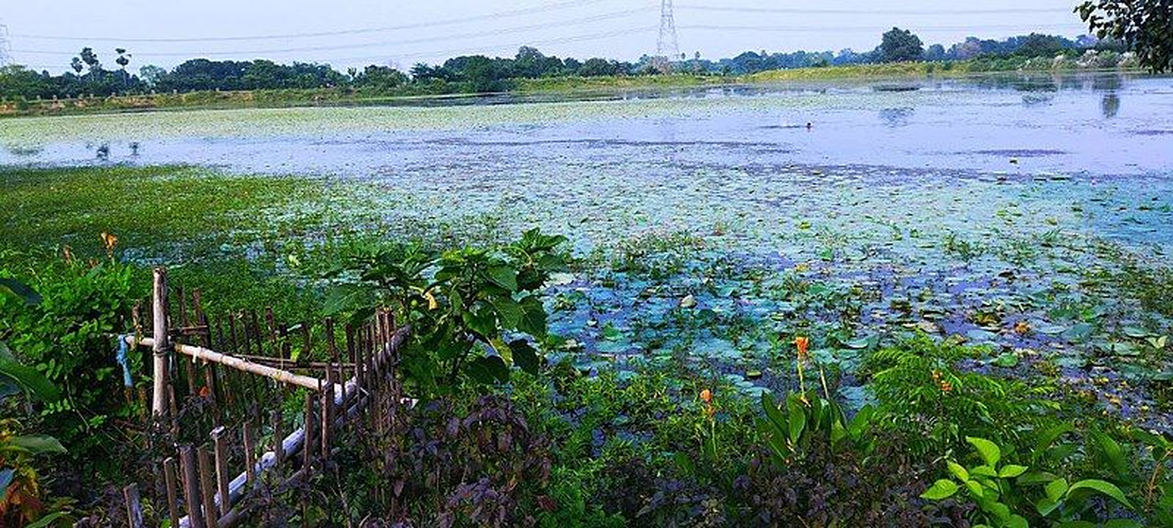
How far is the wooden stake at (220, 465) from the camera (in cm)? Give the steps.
Endpoints: (218, 426), (223, 514)
Actual span ≈ 20.7 cm
Span in pixels = √((223 - 218)² + (514 - 426)²) = 88 px
Focal length ≈ 850 px
Distance = focal length · actual span / span in pixels = 850 · 20.7 / 88 = 199.9 cm
